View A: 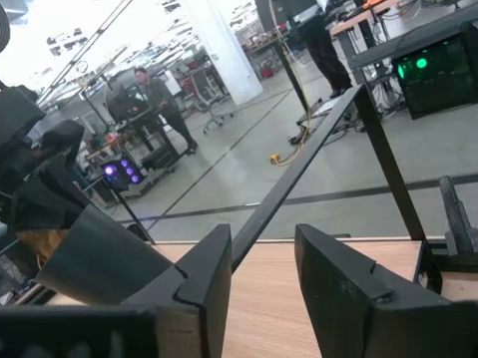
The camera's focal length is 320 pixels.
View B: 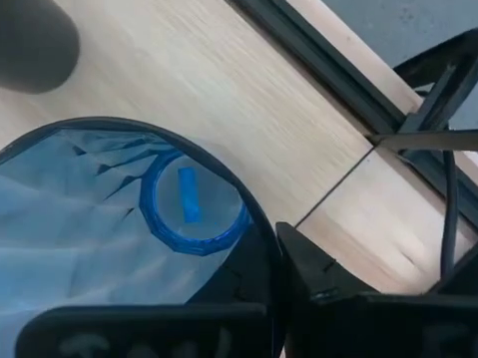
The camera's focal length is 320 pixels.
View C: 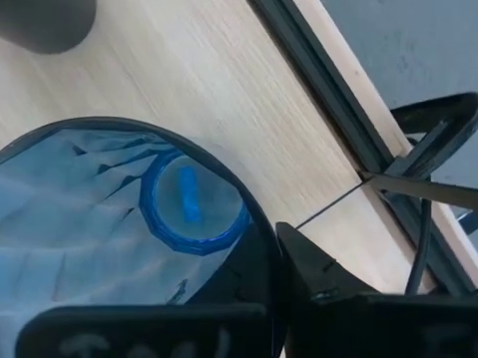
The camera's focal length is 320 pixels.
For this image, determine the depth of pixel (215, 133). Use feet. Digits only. 0.7
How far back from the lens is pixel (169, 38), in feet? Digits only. 0.7
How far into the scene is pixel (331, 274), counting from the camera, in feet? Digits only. 0.2
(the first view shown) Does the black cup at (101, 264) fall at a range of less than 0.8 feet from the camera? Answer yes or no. no
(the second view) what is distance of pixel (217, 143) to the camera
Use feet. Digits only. 0.7
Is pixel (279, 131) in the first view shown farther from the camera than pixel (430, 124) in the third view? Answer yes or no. yes
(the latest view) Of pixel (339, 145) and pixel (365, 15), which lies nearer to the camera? pixel (339, 145)
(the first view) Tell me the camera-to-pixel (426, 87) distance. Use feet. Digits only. 7.2
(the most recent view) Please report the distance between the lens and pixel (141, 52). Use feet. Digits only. 0.7
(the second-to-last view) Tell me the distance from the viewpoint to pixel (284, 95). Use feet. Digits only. 0.7
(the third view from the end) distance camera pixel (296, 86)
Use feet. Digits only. 11.3
